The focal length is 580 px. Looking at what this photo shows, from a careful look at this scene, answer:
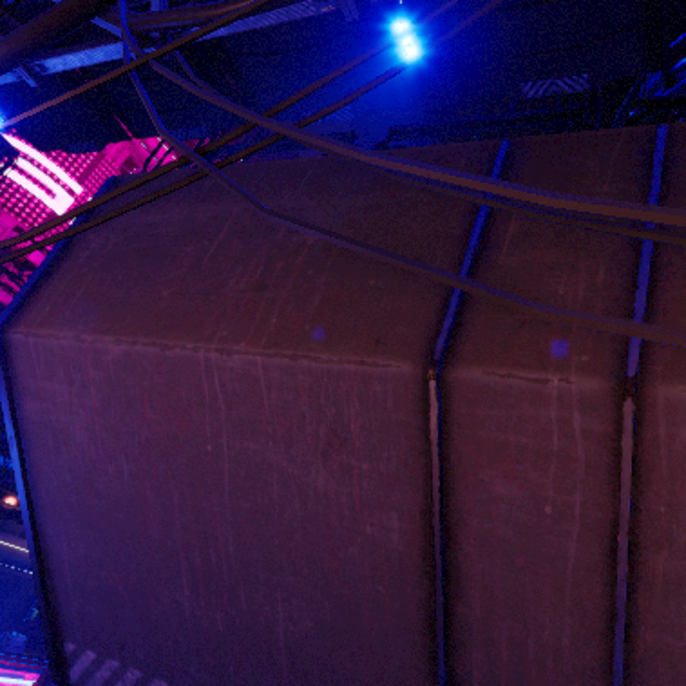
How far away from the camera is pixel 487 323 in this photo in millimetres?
4474

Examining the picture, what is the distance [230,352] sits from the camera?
5616 millimetres

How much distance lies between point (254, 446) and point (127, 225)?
12.4 ft

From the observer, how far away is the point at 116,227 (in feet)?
26.0

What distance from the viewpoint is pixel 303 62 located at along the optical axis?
1264 centimetres

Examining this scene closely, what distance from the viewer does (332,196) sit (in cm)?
633

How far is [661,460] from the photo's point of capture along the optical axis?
3.63 m

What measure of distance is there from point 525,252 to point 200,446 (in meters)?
3.71

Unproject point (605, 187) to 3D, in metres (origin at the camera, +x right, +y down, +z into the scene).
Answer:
(2.27, -1.34, 4.72)

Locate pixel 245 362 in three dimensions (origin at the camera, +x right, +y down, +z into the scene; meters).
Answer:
(-0.86, 0.18, 5.52)

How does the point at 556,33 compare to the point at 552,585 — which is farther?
the point at 556,33

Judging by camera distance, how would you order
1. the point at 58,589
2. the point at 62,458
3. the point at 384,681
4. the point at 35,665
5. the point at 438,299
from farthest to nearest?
1. the point at 35,665
2. the point at 58,589
3. the point at 62,458
4. the point at 384,681
5. the point at 438,299

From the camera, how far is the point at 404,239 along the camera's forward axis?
214 inches

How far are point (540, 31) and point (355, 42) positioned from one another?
371 cm

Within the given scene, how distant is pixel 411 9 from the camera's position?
6165cm

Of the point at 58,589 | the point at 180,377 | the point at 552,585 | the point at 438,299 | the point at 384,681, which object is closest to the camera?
the point at 552,585

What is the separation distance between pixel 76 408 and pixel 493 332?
4996mm

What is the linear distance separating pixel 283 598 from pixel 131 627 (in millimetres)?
2610

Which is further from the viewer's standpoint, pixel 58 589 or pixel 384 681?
pixel 58 589

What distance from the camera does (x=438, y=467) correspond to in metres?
4.53

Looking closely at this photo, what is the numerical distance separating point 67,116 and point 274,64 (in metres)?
7.54

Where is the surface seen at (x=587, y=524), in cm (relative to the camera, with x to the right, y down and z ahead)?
(178, 132, 401)

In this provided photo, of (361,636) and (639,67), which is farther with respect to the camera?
(639,67)
